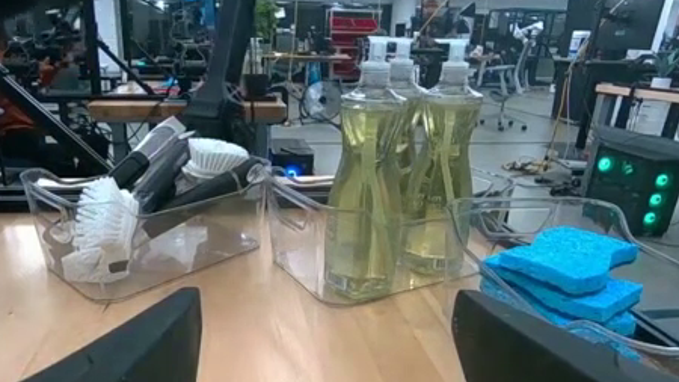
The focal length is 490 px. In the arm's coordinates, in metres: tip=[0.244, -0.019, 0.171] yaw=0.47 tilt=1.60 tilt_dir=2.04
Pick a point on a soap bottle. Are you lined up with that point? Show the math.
Soap bottle: at (362, 236)
Going straight down, the gripper lands: below the image
Offset right in the image: about 0.075 m
Offset up in the image: about 0.364 m
Image right, in the arm's axes = (cos(yaw), sin(yaw)) = (cos(0.47), sin(0.47)) = (0.892, 0.453)
Image up, in the arm's axes = (-sin(yaw), cos(yaw)) = (-0.453, 0.892)
Move = offset right * image right + offset up * image up = 0.075 * (0.892, 0.453) + 0.364 * (-0.453, 0.892) = (-0.098, 0.359) m
New position = tip + move = (0.244, -0.019) + (-0.098, 0.359) = (0.146, 0.340) m
Length of the move = sqrt((-0.098)^2 + 0.359^2) = 0.372 m
Lined up (within 0.02 m)? 0.372 >= 0.02, so no
